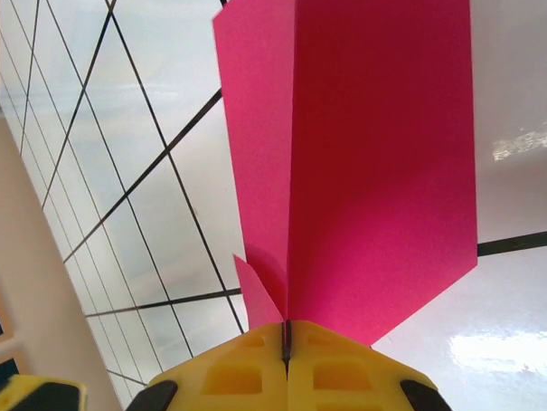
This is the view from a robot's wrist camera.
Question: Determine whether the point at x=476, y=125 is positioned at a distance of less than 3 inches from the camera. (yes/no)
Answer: No.

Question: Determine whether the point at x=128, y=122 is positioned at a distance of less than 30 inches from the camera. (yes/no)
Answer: Yes.

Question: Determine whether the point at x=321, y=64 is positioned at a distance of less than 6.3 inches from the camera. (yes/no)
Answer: Yes.

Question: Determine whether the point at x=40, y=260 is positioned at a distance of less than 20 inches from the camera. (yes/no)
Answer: No.

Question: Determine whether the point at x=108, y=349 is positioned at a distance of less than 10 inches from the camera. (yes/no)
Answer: No.

